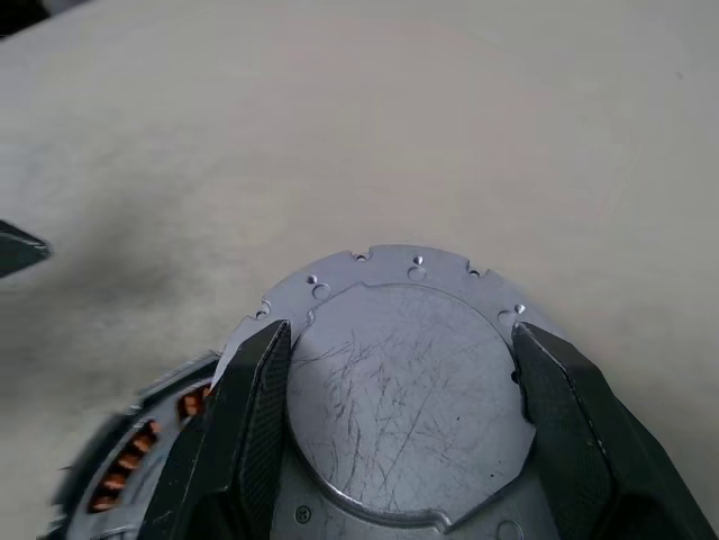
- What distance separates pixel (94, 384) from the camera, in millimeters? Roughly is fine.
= 159
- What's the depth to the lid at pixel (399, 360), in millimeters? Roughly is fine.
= 99
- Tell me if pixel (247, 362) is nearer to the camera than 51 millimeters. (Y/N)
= N
